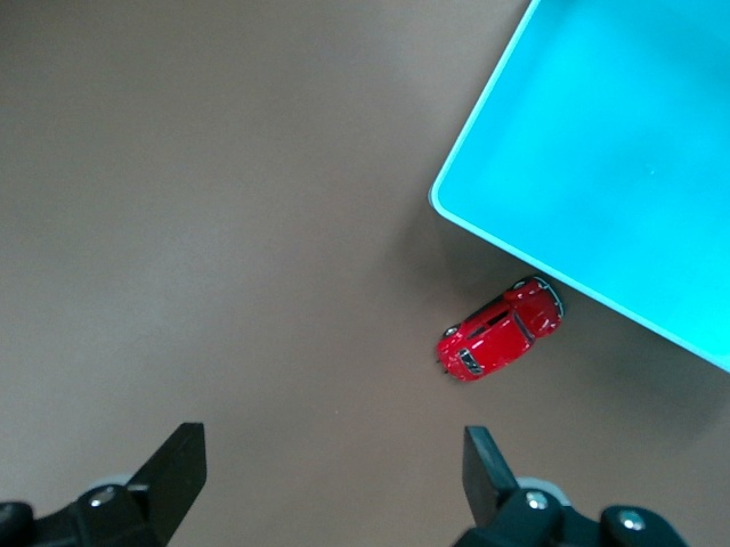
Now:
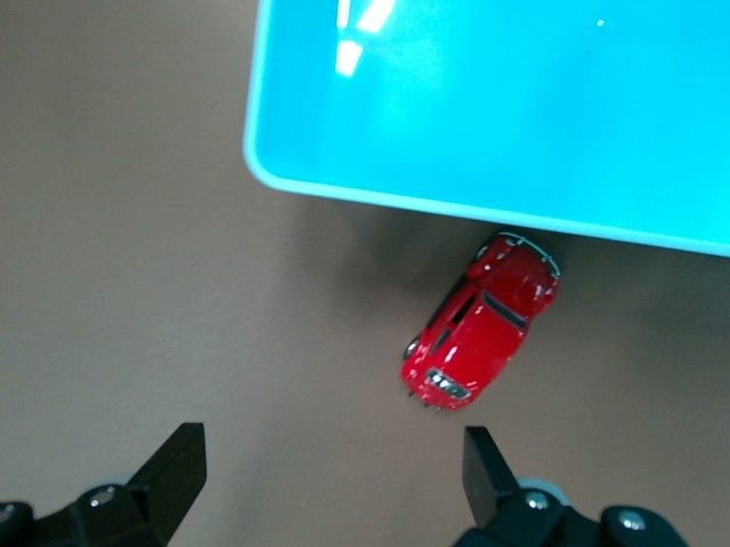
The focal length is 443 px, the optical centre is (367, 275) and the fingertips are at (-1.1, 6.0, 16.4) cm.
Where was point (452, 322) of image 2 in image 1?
[487, 324]
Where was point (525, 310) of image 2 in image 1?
[534, 332]
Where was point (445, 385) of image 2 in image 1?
[468, 362]
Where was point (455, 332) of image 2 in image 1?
[487, 331]
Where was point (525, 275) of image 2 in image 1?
[542, 310]
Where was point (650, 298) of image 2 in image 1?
[614, 350]
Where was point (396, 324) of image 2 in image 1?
[444, 312]
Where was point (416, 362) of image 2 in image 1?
[452, 342]
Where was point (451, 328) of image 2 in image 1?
[485, 327]
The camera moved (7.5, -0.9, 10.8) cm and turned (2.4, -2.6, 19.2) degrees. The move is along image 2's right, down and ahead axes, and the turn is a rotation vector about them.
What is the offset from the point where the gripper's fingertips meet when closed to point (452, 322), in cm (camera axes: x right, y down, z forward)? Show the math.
Same point in image 1: (487, 324)
Lens distortion: small
Without the rotation = (487, 324) rotated by (-2.4, 2.6, -19.2) degrees = (522, 297)
Disparity in x = 522 - 452 = 70 px
Pixels from centre = 522 - 367 = 155 px
Depth = (focal length · move right - pixels from centre · move ahead) / disparity = (443 · 7.5 - 155 · 10.8) / 70 = (3322.5 - 1674) / 70 = 1648.5 / 70 = 23.6 cm
Right of the camera = (x - centre x) · depth / focal length = (452 - 367) · 23.6 / 443 = 4.5 cm
Down from the camera = (y - centre y) · depth / focal length = (322 - 275) · 23.6 / 443 = 2.5 cm
From the fingertips = (right, down, depth) - fingertips = (4.5, 2.5, 23.6) - (-1.1, 6.0, 16.4) = (5.6, -3.5, 7.2) cm
Would closing now pinch that exact spot? no
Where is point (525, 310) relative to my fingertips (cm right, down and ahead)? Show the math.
Same point in image 1: (534, 332)
Lens distortion: small
Without the rotation = (534, 332) rotated by (-2.4, 2.6, -19.2) degrees = (571, 289)
Disparity in x = 571 - 525 = 46 px
Pixels from centre = 571 - 367 = 204 px
Depth = (focal length · move right - pixels from centre · move ahead) / disparity = (443 · 7.5 - 204 · 10.8) / 46 = (3322.5 - 2203.2) / 46 = 1119.3 / 46 = 24.3 cm
Right of the camera = (x - centre x) · depth / focal length = (525 - 367) · 24.3 / 443 = 8.7 cm
Down from the camera = (y - centre y) · depth / focal length = (310 - 275) · 24.3 / 443 = 1.9 cm
From the fingertips = (right, down, depth) - fingertips = (8.7, 1.9, 24.3) - (-1.1, 6.0, 16.4) = (9.8, -4.1, 7.9) cm
Would closing now pinch that exact spot? no
